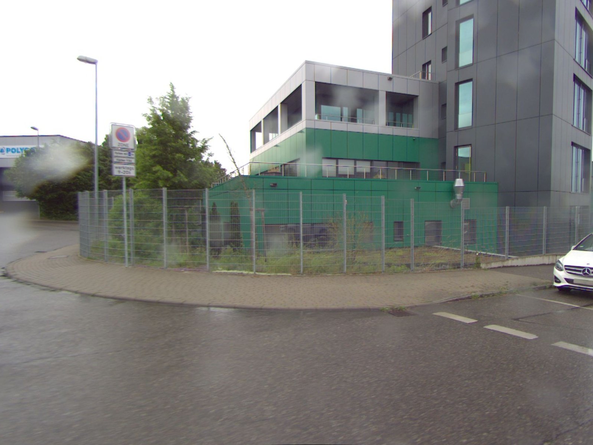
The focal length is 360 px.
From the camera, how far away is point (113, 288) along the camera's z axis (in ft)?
25.1

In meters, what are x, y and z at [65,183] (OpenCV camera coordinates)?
(-20.57, -3.35, 33.67)

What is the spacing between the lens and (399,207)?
2033 centimetres

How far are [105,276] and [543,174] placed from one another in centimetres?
2275

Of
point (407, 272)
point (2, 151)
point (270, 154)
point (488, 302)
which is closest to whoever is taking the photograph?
point (488, 302)

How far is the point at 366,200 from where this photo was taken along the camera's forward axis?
19613 millimetres

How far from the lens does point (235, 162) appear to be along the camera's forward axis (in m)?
11.8

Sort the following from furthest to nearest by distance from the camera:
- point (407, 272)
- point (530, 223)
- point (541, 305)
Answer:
1. point (530, 223)
2. point (407, 272)
3. point (541, 305)

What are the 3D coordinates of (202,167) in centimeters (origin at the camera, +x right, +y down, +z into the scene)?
(-324, -181, 1280)

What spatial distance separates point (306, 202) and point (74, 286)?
12.0m

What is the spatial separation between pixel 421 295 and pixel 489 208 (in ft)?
59.2

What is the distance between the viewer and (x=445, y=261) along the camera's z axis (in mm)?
12167

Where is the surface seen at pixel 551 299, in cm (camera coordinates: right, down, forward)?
(596, 173, 822)

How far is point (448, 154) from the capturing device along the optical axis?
82.5ft

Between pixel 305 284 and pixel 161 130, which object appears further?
pixel 161 130

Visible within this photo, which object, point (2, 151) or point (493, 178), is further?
point (2, 151)

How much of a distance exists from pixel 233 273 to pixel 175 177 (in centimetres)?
492

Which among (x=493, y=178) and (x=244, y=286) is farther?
(x=493, y=178)

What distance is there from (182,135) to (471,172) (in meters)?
19.0

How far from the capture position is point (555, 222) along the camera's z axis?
14.6 meters

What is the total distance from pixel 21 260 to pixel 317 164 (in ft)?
55.9

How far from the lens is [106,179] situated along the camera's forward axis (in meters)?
36.1

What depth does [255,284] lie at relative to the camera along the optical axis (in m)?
8.12
